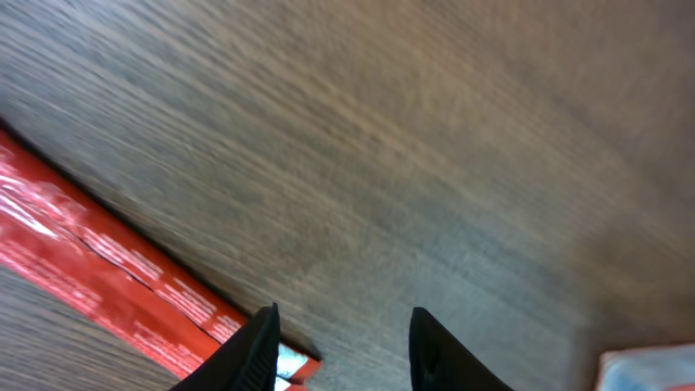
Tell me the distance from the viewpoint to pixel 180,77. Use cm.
10.7 cm

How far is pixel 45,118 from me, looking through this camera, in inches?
4.0 in

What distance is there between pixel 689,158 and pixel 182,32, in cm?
19.4 cm

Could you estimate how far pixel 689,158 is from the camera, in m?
0.141 m

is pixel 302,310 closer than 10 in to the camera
Yes

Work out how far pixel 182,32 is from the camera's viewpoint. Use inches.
4.1 in

